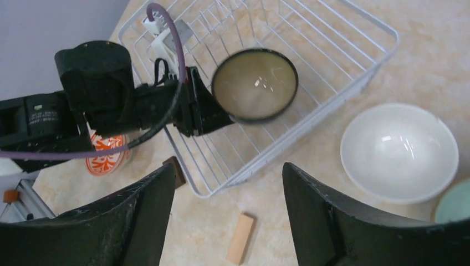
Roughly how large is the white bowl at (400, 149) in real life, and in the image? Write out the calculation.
True span ≈ 11.6 cm
Opposite edges: (377, 197), (422, 108)
Apparent span = √((422 - 377)² + (197 - 108)²) = 100 px
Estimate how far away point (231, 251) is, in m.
0.38
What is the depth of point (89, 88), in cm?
24.4
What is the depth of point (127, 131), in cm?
30.6
